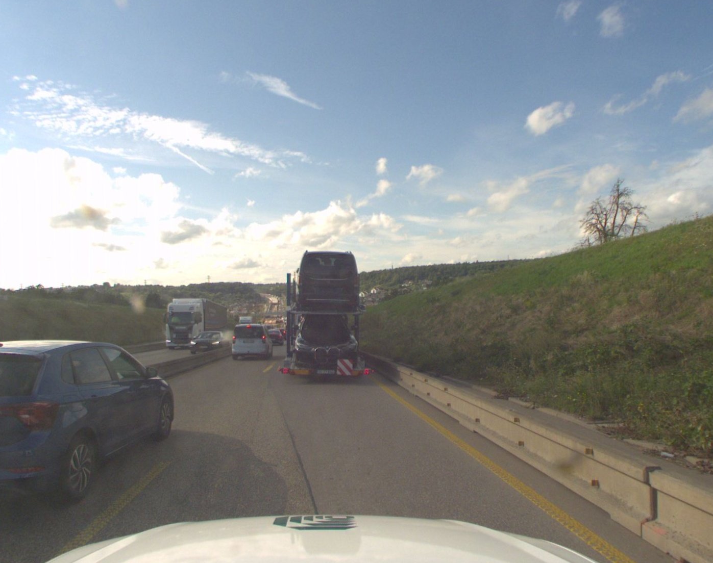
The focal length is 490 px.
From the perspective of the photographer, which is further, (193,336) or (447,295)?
(447,295)

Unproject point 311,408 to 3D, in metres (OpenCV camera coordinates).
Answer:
(-0.94, 2.49, 9.60)

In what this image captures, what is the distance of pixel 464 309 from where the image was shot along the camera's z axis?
113 ft

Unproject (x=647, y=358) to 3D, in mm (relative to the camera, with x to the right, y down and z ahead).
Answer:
(6716, 1839, 12221)

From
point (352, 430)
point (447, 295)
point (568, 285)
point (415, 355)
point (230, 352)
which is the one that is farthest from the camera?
point (447, 295)

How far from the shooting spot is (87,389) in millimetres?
4464

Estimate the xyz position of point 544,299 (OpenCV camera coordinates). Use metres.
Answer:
(9.08, 0.95, 25.47)

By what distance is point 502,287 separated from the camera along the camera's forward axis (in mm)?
35040

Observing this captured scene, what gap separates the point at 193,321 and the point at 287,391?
28.5 meters

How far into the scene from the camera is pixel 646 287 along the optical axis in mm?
19277

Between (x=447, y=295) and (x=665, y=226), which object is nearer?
(x=665, y=226)

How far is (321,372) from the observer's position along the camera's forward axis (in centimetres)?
1367

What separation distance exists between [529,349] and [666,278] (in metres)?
8.65

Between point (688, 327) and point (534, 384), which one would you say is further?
point (688, 327)

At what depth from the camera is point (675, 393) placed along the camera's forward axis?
8.33 m

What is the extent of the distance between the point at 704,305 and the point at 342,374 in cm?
1026

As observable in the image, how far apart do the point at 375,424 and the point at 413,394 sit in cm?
388

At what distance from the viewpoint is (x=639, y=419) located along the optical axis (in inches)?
302

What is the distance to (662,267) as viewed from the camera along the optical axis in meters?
20.6

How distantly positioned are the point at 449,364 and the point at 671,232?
13572 millimetres

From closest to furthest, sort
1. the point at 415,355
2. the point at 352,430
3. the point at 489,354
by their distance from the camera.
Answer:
the point at 352,430 < the point at 489,354 < the point at 415,355

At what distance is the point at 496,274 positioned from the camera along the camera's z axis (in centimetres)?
4307

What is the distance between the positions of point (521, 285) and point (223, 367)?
67.6 feet
